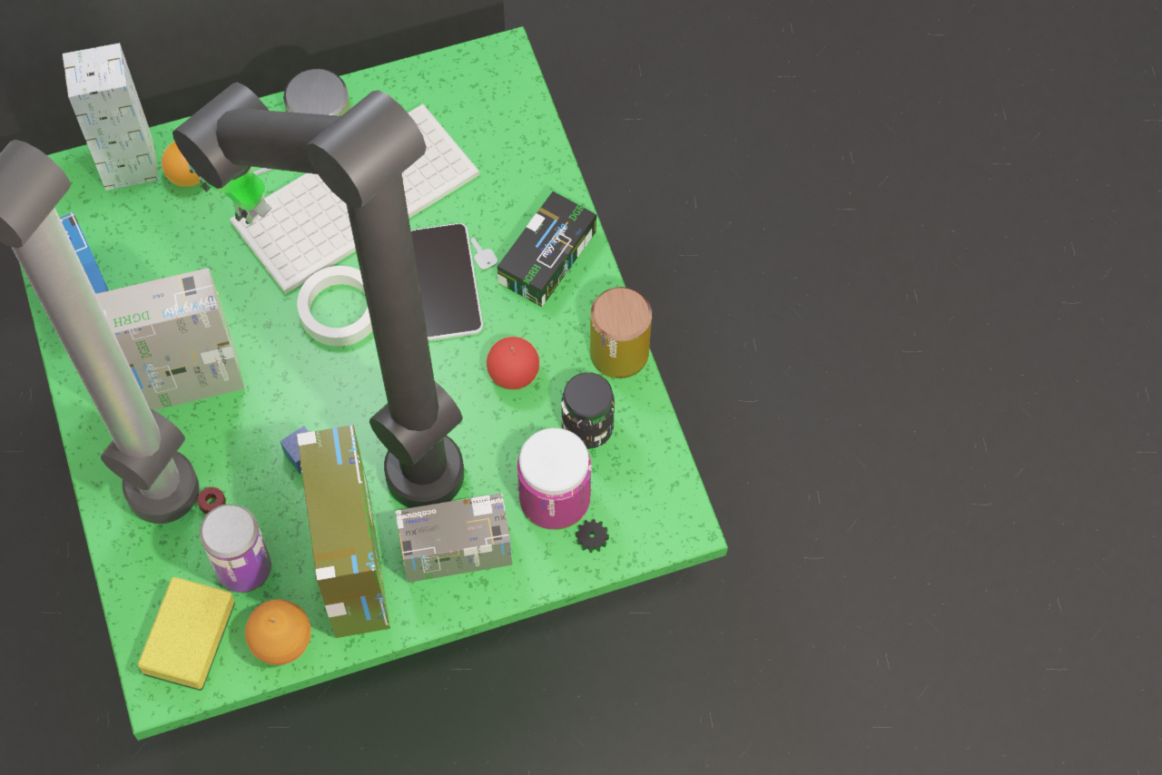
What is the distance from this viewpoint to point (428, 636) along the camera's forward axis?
2337 millimetres

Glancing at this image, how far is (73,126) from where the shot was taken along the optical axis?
2815 mm

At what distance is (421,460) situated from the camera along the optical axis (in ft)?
7.613

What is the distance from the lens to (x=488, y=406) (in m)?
2.468

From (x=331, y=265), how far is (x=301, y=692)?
77.1cm

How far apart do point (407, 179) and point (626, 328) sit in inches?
15.76

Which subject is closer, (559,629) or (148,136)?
(148,136)

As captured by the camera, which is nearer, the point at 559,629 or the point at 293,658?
the point at 293,658

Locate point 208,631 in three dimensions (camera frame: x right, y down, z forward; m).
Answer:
(-0.430, 0.281, 2.303)

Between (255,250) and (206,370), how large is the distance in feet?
0.691

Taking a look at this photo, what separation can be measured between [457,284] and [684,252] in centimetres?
87.7

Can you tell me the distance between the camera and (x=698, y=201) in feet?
11.112

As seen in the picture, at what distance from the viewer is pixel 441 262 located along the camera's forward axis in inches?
100.32

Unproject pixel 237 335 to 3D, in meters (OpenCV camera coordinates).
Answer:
(-0.432, -0.066, 2.511)

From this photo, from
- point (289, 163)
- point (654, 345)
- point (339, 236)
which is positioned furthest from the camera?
point (654, 345)

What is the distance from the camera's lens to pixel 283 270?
253.2cm

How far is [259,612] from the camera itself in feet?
7.491
